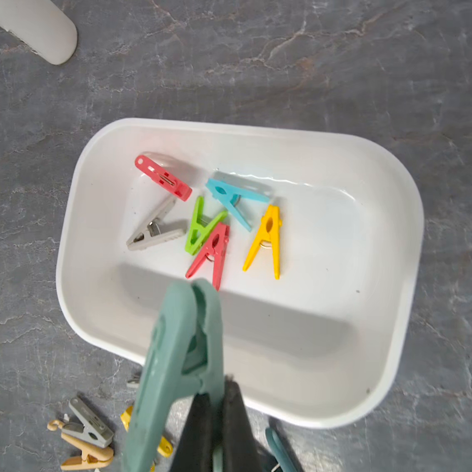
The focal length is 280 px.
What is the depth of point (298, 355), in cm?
22.4
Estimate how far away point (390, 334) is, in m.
0.159
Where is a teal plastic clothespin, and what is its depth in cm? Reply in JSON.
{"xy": [226, 193], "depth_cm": 24.0}
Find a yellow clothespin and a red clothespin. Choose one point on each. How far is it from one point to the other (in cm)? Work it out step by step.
Yellow clothespin: pixel (271, 223), depth ≈ 23.2 cm
Red clothespin: pixel (160, 176), depth ≈ 24.7 cm
Difference in the image plane ≈ 10.2 cm
Depth difference = 24.7 - 23.2 = 1.5 cm
Distance = √(difference in the image plane² + depth difference²) = √(10.2² + 1.5²) = 10.3 cm
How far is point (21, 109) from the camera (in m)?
0.348
